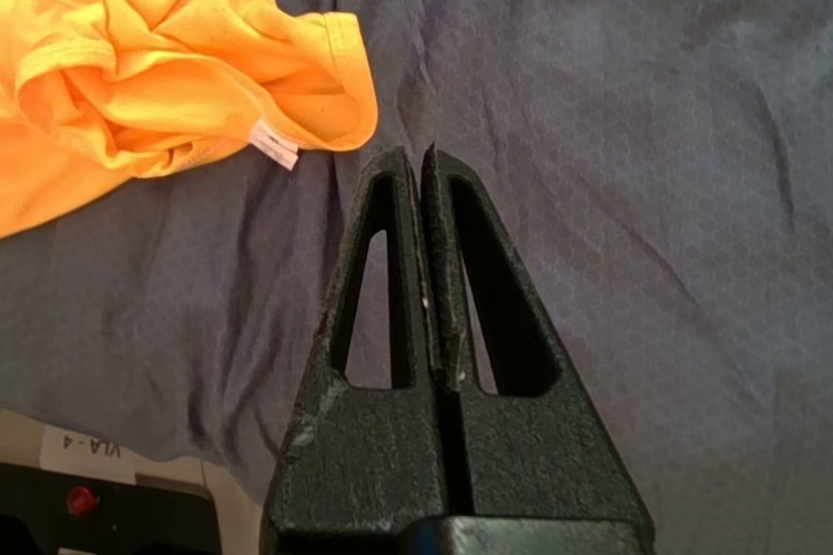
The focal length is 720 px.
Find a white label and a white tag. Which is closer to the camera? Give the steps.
White label: at (77, 455), depth ≈ 70.8 cm
White tag: at (264, 139), depth ≈ 34.7 cm
Comparison: 34.7 < 70.8
Answer: white tag
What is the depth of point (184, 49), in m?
0.361
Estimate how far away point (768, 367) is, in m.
0.306
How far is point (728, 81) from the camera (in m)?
0.331
